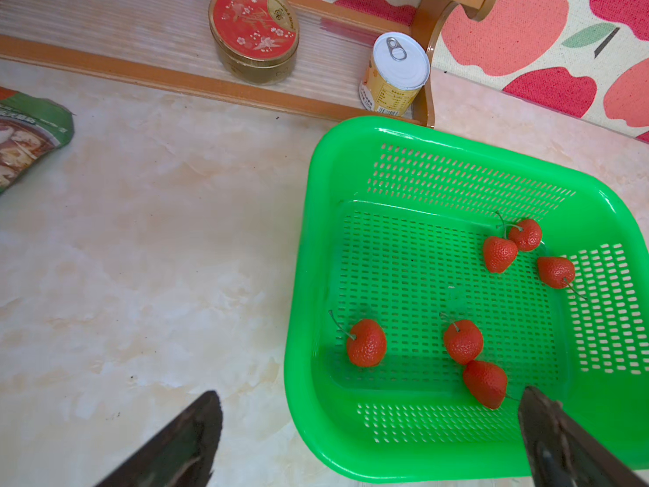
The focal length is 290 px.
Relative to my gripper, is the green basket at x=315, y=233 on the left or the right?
left
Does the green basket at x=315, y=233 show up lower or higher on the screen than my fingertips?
higher
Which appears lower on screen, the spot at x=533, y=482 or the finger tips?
the spot at x=533, y=482
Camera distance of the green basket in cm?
22.1 cm
